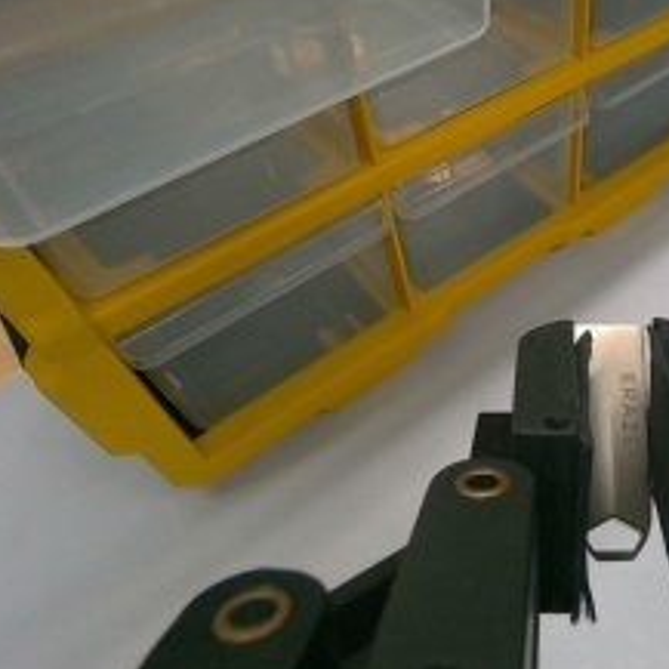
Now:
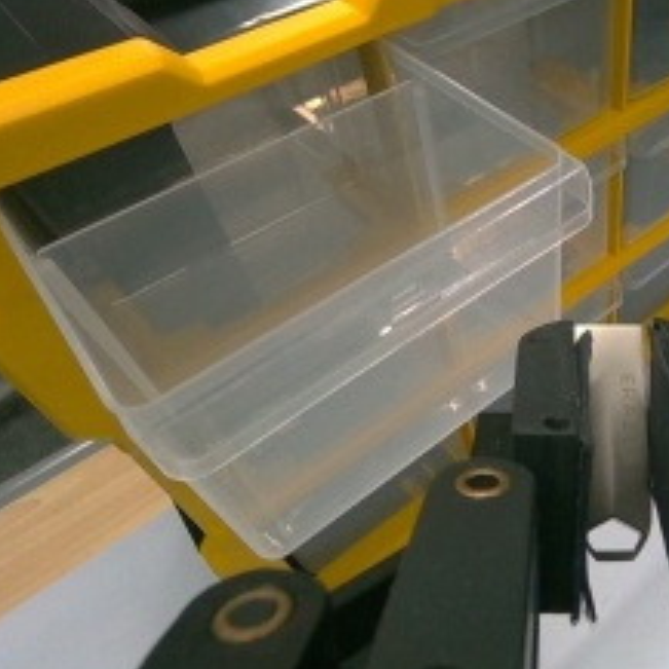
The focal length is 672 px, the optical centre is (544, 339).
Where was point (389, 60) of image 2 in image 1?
out of view
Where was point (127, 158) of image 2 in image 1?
out of view
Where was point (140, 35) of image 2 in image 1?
out of view
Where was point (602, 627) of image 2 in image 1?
hidden
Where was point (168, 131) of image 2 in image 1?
out of view
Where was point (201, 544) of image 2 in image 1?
[23, 358]
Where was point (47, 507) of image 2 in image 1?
out of view
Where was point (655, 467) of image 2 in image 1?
on the gripper
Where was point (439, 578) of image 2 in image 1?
on the gripper
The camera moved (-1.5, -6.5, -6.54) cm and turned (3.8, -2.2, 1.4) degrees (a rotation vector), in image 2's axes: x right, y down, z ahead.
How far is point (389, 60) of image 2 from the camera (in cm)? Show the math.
In image 1: out of view, so can't triangulate
Depth by eye ≈ 21.8 cm
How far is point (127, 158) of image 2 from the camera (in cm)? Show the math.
In image 1: out of view, so can't triangulate
Depth by eye ≈ 18.5 cm
